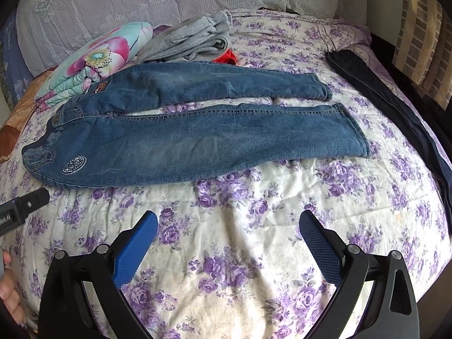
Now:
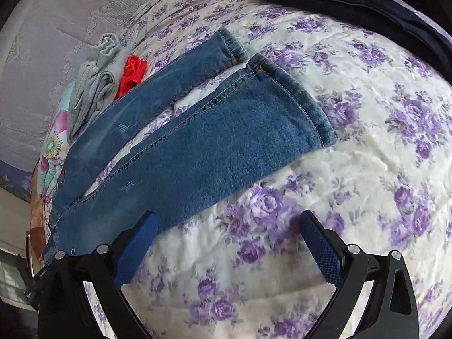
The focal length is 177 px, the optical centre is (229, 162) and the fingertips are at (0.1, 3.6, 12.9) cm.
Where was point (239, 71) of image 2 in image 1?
[330, 106]
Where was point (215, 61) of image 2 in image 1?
[317, 92]
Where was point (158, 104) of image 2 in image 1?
[268, 90]
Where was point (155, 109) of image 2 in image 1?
[265, 91]
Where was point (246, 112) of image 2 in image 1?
[335, 127]
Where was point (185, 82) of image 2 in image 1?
[294, 91]
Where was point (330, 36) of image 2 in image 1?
[371, 114]
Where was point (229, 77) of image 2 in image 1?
[324, 106]
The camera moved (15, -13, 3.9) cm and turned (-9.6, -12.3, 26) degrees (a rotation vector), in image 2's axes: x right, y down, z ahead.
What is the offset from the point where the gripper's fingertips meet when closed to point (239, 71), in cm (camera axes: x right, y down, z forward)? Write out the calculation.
Match in image 1: (330, 106)
Lens distortion: too large to triangulate
Depth ≈ 16.8 cm
Right of the camera ≈ 1.1 cm
Down from the camera ≈ -9.5 cm
From the fingertips = (right, down, depth) − fingertips = (1.1, -9.5, 16.8) − (0.1, 3.6, 12.9) = (1.0, -13.1, 3.9) cm
Is that point where the fingertips would close? no
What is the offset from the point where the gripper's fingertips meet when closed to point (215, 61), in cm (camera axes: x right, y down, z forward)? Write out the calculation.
Match in image 1: (317, 92)
Lens distortion: too large to triangulate
Depth ≈ 18.5 cm
Right of the camera ≈ -1.6 cm
Down from the camera ≈ -11.9 cm
From the fingertips = (right, down, depth) − fingertips = (-1.6, -11.9, 18.5) − (0.1, 3.6, 12.9) = (-1.7, -15.5, 5.6) cm
Is that point where the fingertips would close? no
